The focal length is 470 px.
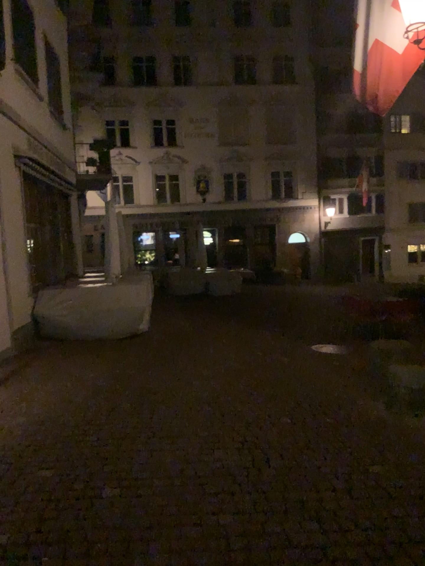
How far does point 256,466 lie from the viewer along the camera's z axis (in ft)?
10.7

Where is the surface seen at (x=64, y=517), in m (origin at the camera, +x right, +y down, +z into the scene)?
(-0.83, 1.36, 2.67)

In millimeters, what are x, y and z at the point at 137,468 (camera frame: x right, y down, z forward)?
(-506, 1308, 3227)

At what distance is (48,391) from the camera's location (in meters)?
4.97

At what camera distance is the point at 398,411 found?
4238 mm

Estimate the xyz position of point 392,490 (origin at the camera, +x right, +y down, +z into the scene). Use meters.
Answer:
(1.10, 1.31, 2.89)

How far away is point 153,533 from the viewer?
8.20ft

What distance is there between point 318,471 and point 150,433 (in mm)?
1384

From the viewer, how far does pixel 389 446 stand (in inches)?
140

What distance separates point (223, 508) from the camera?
2723 mm

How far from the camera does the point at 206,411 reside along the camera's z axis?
4383 mm

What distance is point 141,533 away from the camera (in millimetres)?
2502

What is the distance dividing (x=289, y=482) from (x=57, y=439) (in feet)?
6.07

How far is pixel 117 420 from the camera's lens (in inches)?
163
